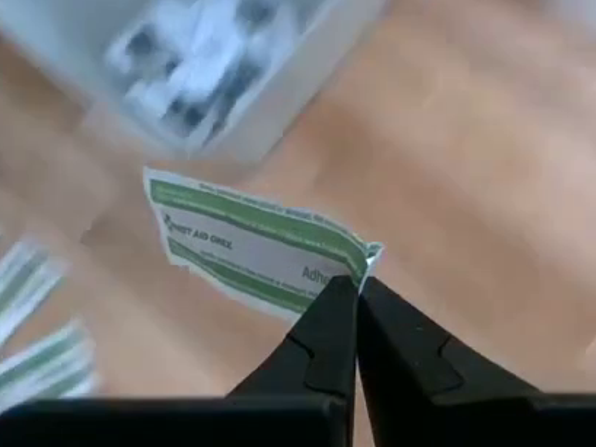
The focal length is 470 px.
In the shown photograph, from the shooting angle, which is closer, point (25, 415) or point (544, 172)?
point (25, 415)

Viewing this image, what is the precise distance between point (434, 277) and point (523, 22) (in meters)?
0.157

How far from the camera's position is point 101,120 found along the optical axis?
11.25 inches

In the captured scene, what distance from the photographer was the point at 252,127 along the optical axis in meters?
0.262

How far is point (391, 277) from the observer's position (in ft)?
0.832

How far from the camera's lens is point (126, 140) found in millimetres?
282

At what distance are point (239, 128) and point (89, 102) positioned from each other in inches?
3.98

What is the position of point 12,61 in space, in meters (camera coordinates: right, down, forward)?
(-0.179, -0.101, 0.297)

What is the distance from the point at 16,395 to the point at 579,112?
349 mm

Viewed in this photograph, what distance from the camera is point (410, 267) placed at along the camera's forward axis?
0.253 meters

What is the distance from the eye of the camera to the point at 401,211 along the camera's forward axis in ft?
0.846

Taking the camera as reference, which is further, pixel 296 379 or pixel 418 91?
pixel 418 91

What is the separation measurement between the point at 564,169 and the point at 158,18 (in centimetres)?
24.9

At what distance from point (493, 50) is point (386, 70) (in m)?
0.062

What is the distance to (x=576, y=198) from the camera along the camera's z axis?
0.813 feet

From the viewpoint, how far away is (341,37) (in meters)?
0.270

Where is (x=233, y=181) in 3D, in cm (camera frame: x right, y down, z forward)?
(-3.6, -2.4, 27.0)

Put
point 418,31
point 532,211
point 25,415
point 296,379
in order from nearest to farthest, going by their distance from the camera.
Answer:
point 25,415 → point 296,379 → point 532,211 → point 418,31

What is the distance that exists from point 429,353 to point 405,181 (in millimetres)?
200

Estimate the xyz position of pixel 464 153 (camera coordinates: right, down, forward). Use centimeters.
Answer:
(9.2, -3.9, 25.8)

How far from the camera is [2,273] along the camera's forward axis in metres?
0.277

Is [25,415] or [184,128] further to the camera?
[184,128]

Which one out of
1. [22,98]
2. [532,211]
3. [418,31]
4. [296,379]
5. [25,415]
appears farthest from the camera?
[22,98]
